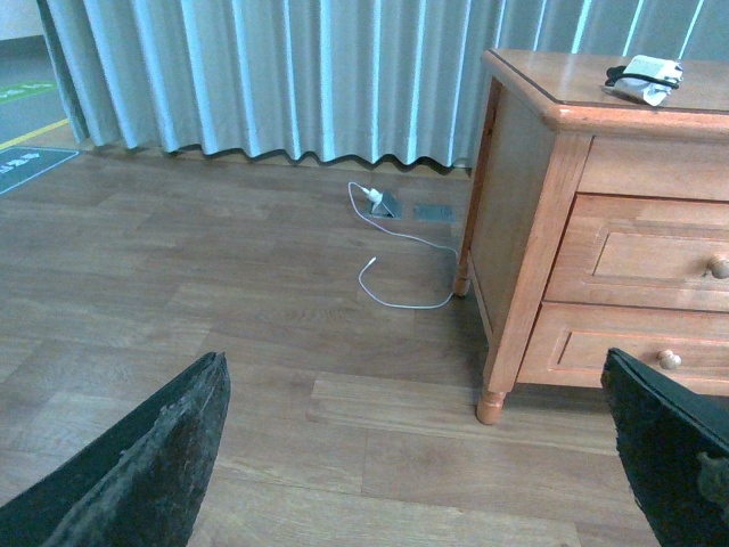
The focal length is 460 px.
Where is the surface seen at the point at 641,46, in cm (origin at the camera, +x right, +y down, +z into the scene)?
(78.7, -66.1, 127.2)

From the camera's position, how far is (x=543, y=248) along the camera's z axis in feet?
1.756

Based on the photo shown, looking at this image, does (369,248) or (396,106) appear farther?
(396,106)

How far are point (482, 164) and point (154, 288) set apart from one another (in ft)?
2.489

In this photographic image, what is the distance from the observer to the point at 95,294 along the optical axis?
100.5 cm

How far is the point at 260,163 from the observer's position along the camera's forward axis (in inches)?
67.60

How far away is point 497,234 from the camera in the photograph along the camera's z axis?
2.310 feet

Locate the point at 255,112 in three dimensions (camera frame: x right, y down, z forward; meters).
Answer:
(-0.381, -0.591, 1.598)

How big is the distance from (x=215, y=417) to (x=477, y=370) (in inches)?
31.67

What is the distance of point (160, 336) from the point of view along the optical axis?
2.959 feet

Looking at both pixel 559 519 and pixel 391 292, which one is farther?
pixel 391 292

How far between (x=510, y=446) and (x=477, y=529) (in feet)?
0.495

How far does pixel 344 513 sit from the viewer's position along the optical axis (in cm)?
61.6

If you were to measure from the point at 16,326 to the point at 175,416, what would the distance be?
1.077 m

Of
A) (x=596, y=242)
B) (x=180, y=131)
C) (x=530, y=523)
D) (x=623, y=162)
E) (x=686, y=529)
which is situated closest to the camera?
(x=686, y=529)

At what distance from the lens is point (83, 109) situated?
1592 mm

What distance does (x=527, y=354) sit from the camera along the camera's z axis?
25.19 inches
